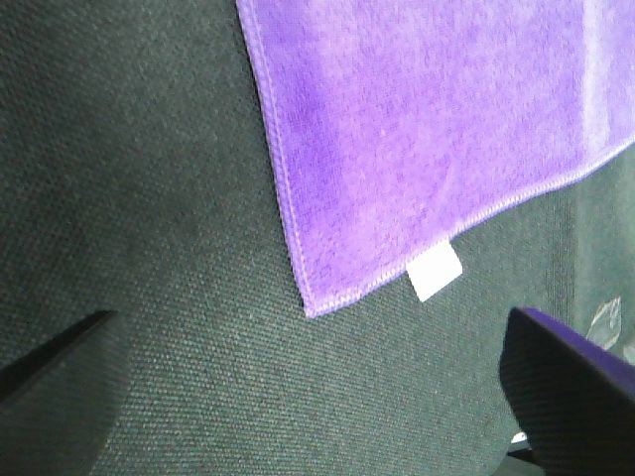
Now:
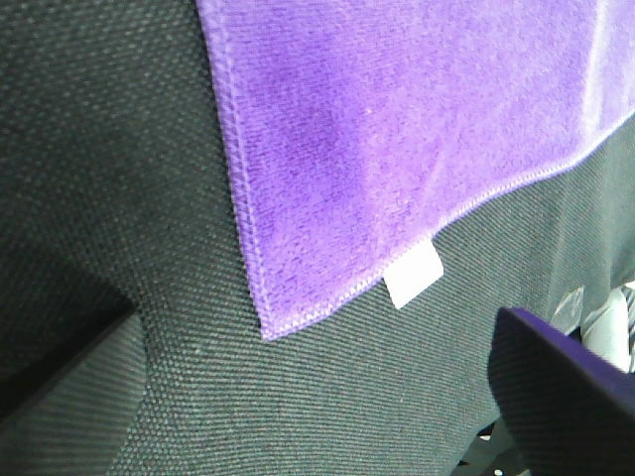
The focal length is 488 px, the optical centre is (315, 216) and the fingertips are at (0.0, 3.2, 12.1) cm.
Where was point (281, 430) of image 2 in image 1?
[325, 403]
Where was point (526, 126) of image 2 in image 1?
[532, 143]
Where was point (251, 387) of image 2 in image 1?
[297, 357]
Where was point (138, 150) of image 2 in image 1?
[209, 163]
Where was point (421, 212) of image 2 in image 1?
[436, 216]
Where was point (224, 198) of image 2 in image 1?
[271, 200]
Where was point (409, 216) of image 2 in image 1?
[425, 219]
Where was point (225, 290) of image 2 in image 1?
[273, 271]
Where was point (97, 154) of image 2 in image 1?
[183, 165]
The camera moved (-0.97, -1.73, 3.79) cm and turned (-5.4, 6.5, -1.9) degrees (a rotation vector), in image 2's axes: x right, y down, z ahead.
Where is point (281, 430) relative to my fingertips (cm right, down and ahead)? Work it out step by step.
In image 1: (325, 403)
Lens distortion: small
Corrected for the turn = (325, 403) rotated by (5.4, -6.5, 1.9) degrees = (265, 352)
Shift in y = 352 - 430 = -78 px
Pixels from centre = 352 - 216 = 136 px
Depth = (focal length × move down - pixels from centre × move ahead) / shift = (488 × (-1.73) - 136 × 3.79) / (-78) = (-844.24 - 515.44) / (-78) = -1359.68 / (-78) = 17.4 cm
Right of the camera = (x - centre x) × depth / focal length = (281 - 315) × 17.4 / 488 = -1.2 cm
Down from the camera = (y - centre y) × depth / focal length = (430 - 216) × 17.4 / 488 = 7.6 cm
From the fingertips = (right, down, depth) - fingertips = (-1.2, 7.6, 17.4) - (0.0, 3.2, 12.1) = (-1.2, 4.4, 5.3) cm
If I closed now, would that point be between the fingertips? no
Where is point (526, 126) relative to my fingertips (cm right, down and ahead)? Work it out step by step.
In image 1: (532, 143)
Lens distortion: small
Corrected for the turn = (532, 143) rotated by (5.4, -6.5, 1.9) degrees = (475, 106)
Shift in x = 475 - 526 = -51 px
Pixels from centre = 475 - 315 = 160 px
Depth = (focal length × move right - pixels from centre × move ahead) / shift = (488 × (-0.97) - 160 × 3.79) / (-51) = (-473.36 - 606.4) / (-51) = -1079.76 / (-51) = 21.2 cm
Right of the camera = (x - centre x) × depth / focal length = (526 - 315) × 21.2 / 488 = 9.2 cm
Down from the camera = (y - centre y) × depth / focal length = (126 - 216) × 21.2 / 488 = -3.9 cm
From the fingertips = (right, down, depth) - fingertips = (9.2, -3.9, 21.2) - (0.0, 3.2, 12.1) = (9.2, -7.1, 9.1) cm
If I closed now, would that point be between the fingertips? no
